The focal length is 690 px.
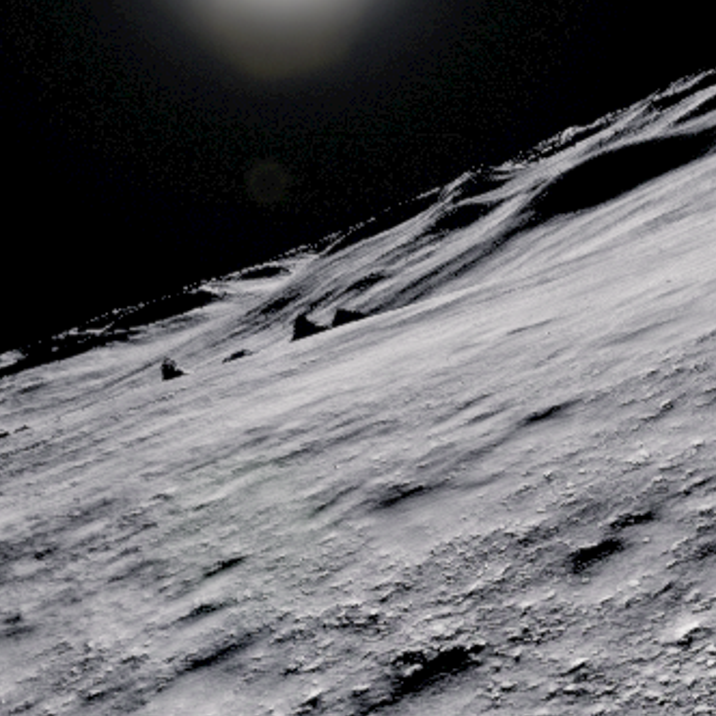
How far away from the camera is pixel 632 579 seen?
15.3 feet

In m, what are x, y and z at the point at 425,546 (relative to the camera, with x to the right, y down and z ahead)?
(0.53, 1.59, 6.38)

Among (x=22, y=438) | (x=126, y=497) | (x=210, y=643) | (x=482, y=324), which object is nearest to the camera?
(x=210, y=643)

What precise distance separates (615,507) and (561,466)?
1.11m

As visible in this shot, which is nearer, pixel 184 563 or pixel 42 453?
pixel 184 563

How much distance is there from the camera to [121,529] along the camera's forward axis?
12.4 m

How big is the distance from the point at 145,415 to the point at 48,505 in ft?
39.4

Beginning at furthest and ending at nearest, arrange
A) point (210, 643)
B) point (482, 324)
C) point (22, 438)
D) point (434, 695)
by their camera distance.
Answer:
point (22, 438) > point (482, 324) > point (210, 643) > point (434, 695)

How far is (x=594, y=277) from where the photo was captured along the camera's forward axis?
17323 millimetres

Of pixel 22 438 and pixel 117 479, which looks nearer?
pixel 117 479

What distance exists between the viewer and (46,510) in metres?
18.0

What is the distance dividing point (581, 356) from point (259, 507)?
191 inches

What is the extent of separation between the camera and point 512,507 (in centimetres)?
633

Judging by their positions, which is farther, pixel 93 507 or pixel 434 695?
pixel 93 507

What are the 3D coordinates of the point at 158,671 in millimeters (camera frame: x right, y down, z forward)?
(-1796, 2721, 6315)

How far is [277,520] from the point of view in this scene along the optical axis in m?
9.02

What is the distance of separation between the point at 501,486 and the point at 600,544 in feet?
5.60

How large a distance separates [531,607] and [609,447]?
7.23 ft

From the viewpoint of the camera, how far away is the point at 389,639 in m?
5.20

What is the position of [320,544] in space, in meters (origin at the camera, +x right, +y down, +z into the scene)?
(-0.45, 1.91, 7.55)

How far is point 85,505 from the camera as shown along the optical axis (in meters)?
16.2

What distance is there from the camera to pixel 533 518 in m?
5.97

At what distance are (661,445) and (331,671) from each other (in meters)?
3.19
